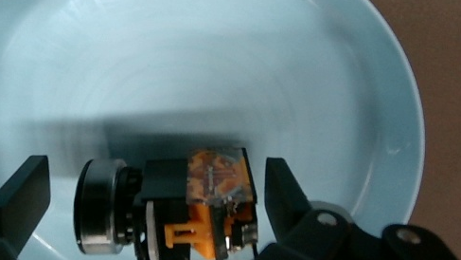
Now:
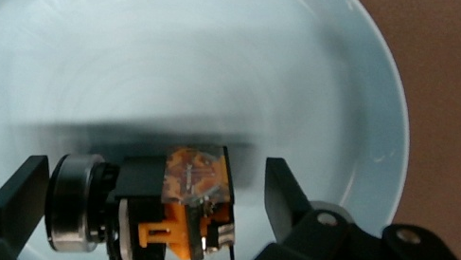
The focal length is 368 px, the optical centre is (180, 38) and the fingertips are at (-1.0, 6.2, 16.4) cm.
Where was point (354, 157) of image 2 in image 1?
[370, 150]
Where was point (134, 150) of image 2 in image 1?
[156, 153]
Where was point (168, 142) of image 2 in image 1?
[187, 143]
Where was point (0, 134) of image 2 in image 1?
[25, 138]
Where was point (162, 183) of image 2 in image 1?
[185, 185]
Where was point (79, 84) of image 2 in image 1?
[101, 90]
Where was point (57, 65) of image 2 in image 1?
[79, 73]
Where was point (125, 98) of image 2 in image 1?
[145, 101]
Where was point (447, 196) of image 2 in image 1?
out of view
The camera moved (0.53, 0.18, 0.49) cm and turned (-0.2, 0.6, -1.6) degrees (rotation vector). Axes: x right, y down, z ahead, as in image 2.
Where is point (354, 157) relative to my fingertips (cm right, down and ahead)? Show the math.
Same point in image 1: (370, 150)
Lens distortion: small
With the camera's turn undone = (370, 150) rotated by (0.2, -0.6, 1.6) degrees = (362, 153)
Shift in x = 362 - 354 = 8 px, too small to triangulate
Depth by eye ≈ 14.7 cm
Right of the camera = (x - centre x) · depth / focal length = (354 - 180) · 14.7 / 368 = 7.0 cm
Down from the camera = (y - centre y) · depth / focal length = (157 - 38) · 14.7 / 368 = 4.8 cm
Offset = (right, down, depth) - fingertips = (7.0, 4.8, 14.7) - (-1.0, 6.2, 16.4) = (8.0, -1.4, -1.7) cm
Between the fingers? no
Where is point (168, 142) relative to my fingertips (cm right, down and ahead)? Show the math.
Same point in image 1: (187, 143)
Lens distortion: small
With the camera's turn undone = (187, 143) rotated by (0.2, -0.6, 1.6) degrees = (180, 142)
Shift in x = 180 - 168 = 12 px
Pixels from centre = 180 - 180 = 0 px
Depth = (focal length · move right - pixels from centre · move ahead) / shift = (368 · 0.53 - 0 · 0.49) / 12 = (195.04 - 0) / 12 = 195.04 / 12 = 16.3 cm
Right of the camera = (x - centre x) · depth / focal length = (168 - 180) · 16.3 / 368 = -0.5 cm
Down from the camera = (y - centre y) · depth / focal length = (142 - 38) · 16.3 / 368 = 4.6 cm
Offset = (right, down, depth) - fingertips = (-0.5, 4.6, 16.3) - (-1.0, 6.2, 16.4) = (0.5, -1.6, -0.1) cm
Between the fingers? maybe
